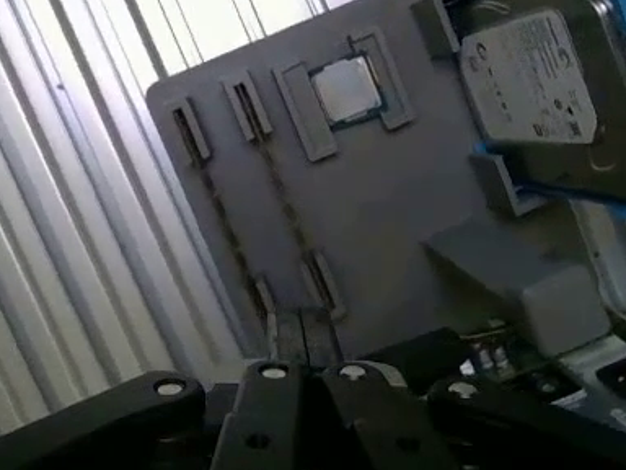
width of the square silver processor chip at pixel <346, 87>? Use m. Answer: Approx. 0.03 m
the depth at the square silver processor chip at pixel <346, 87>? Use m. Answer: Approx. 0.36 m
